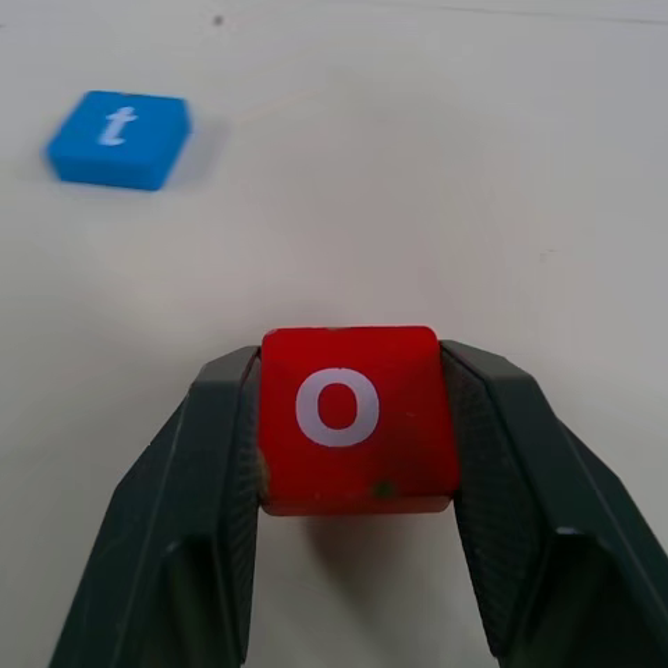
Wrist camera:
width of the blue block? 3.6 centimetres
